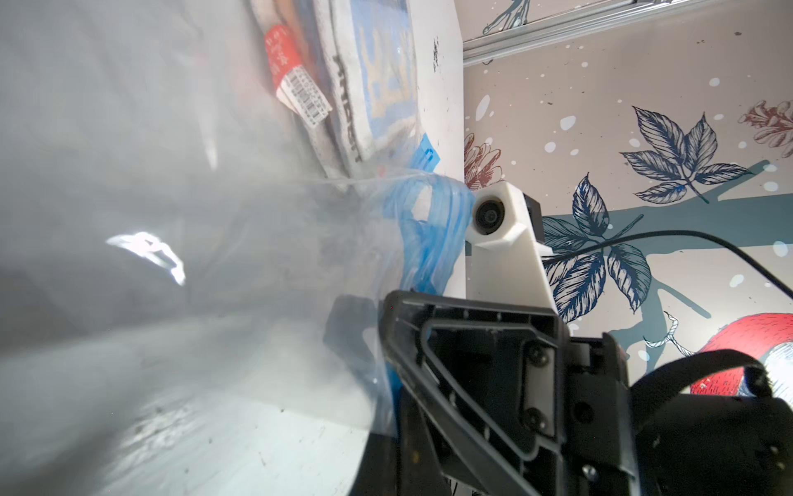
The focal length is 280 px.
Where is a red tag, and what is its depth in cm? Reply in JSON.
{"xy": [283, 56], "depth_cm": 11.0}
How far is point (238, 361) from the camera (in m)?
0.11
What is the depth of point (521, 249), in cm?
15.3
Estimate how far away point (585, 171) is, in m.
0.62
